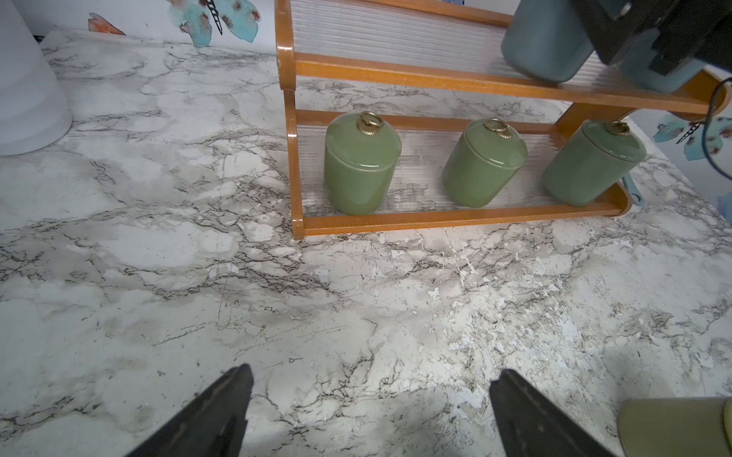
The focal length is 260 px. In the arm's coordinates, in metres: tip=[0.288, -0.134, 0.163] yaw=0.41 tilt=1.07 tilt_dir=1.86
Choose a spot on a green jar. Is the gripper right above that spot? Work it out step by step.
Green jar: at (489, 154)
Where the gripper would land: (334, 398)
Error right in the picture ≈ 0.141 m
Error up in the picture ≈ 0.205 m
Picture right, in the arm's axes = (cos(yaw), sin(yaw)) = (cos(0.41), sin(0.41)) = (0.917, 0.399)
Picture up, in the arm's axes = (-sin(yaw), cos(yaw)) = (-0.399, 0.917)
Move = error right × picture right + error up × picture up = 0.141 × (0.917, 0.399) + 0.205 × (-0.399, 0.917) = (0.048, 0.244) m
Target = tip + move = (0.288, -0.134) + (0.048, 0.244) = (0.336, 0.110) m
Length of the move = √(0.048² + 0.244²) = 0.249 m
Lined up (within 0.02 m)? 0.249 ≥ 0.02, so no
